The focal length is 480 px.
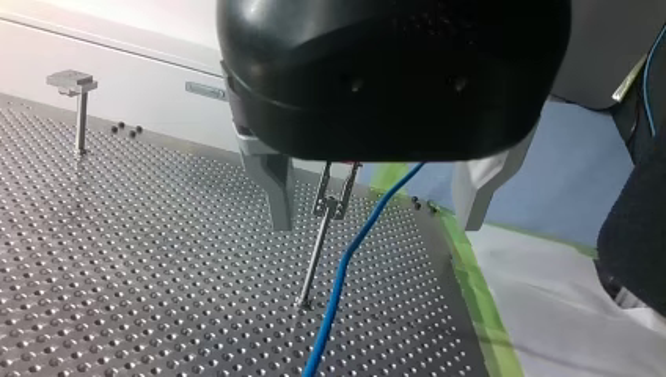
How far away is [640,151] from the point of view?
1.14 metres

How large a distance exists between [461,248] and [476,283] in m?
0.10

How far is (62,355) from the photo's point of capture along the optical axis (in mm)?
361

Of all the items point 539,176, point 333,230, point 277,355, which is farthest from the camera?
point 539,176

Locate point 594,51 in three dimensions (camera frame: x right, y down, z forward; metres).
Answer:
(0.667, -0.397, 1.249)

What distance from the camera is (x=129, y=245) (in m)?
0.51

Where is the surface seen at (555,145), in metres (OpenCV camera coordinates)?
(0.531, -0.142, 1.173)

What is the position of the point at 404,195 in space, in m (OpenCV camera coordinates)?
(0.122, -0.015, 0.882)

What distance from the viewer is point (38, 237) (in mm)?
481

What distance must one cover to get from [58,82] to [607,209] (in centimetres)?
104.4

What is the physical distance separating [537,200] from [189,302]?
84.3cm

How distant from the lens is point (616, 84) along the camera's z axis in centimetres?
121.0

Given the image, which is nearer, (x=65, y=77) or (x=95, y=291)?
(x=95, y=291)

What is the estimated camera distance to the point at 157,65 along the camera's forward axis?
122.0 centimetres

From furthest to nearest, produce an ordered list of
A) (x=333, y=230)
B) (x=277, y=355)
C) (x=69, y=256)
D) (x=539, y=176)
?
(x=539, y=176) → (x=333, y=230) → (x=69, y=256) → (x=277, y=355)

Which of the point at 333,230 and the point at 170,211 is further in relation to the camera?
the point at 333,230

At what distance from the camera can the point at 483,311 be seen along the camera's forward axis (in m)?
0.58

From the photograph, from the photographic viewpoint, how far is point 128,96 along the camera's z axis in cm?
125.1

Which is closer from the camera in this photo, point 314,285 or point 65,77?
point 314,285

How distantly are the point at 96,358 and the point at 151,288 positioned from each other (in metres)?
0.10

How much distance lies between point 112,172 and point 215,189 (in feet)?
0.45

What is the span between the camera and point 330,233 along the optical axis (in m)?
0.67

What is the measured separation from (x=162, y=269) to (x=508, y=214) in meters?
0.77
